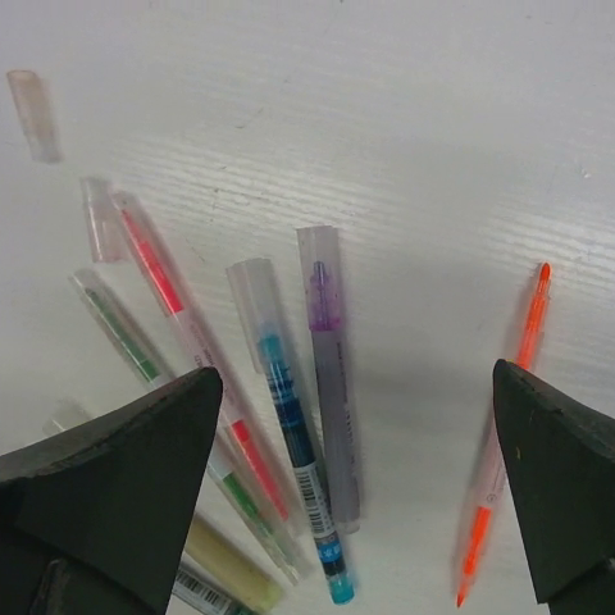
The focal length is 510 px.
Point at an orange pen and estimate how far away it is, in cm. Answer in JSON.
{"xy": [491, 481], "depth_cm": 19.6}
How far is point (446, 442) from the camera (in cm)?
19.6
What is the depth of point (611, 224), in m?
0.18
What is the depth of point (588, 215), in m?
0.18
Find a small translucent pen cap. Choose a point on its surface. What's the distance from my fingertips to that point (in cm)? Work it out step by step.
Where the fingertips would meet: at (354, 376), depth ≈ 14.9 cm
Small translucent pen cap: at (30, 96), depth ≈ 19.8 cm
Ahead = object depth − fingertip depth = 19.8 − 14.9 = 4.9 cm
Right of the fingertips ≈ -13.0 cm
Down from the fingertips ≈ -10.4 cm
Total distance = √(ahead² + right² + down²) = √(4.9² + (-13.0)² + (-10.4)²) = 17.4 cm
